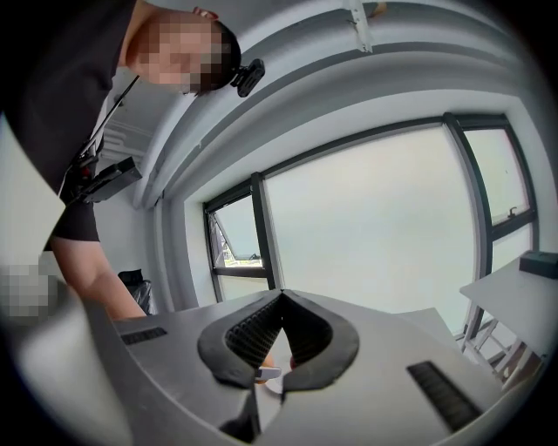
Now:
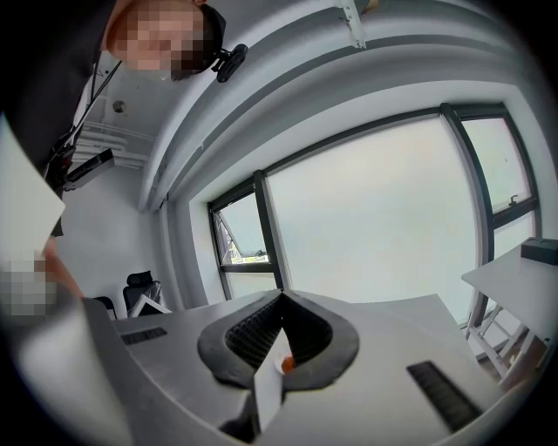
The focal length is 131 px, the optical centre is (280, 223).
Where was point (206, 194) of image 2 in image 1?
[202, 194]
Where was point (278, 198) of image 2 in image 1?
[275, 201]
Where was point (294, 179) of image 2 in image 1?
[292, 183]
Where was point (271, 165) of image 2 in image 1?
[269, 168]
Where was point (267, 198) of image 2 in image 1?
[264, 201]
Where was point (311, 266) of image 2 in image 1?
[306, 273]
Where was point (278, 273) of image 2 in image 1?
[271, 279]
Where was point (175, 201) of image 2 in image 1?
[170, 200]
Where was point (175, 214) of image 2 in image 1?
[170, 213]
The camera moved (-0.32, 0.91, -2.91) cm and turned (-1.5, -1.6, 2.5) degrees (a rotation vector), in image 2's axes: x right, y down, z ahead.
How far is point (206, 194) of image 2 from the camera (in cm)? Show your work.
Same point in image 1: (202, 194)
Lens distortion: too large to triangulate
Depth by eye ≈ 135.6 cm
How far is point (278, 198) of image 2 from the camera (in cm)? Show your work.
Same point in image 1: (275, 201)
Lens distortion: small
With the camera's turn undone = (275, 201) rotated by (1.5, 1.6, -2.5) degrees = (278, 198)
Shift in x = 278 - 278 = 0 px, too small to triangulate
Depth by eye ≈ 114.9 cm
